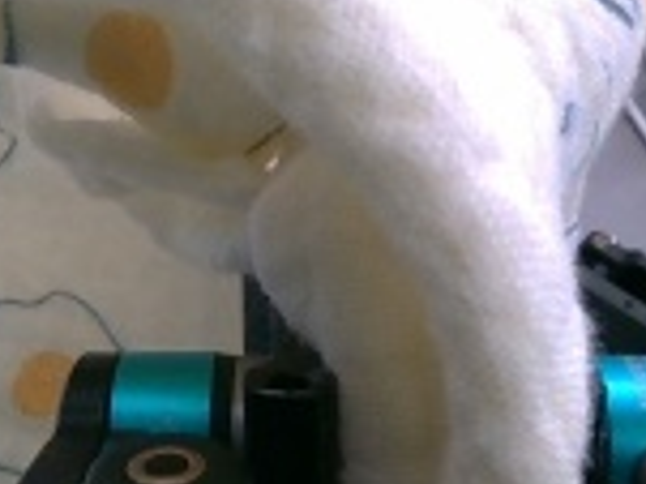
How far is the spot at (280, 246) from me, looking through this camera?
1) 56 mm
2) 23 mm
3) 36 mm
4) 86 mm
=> 4
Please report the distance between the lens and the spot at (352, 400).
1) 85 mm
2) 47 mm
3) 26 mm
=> 1
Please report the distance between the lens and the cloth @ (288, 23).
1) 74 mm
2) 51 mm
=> 1
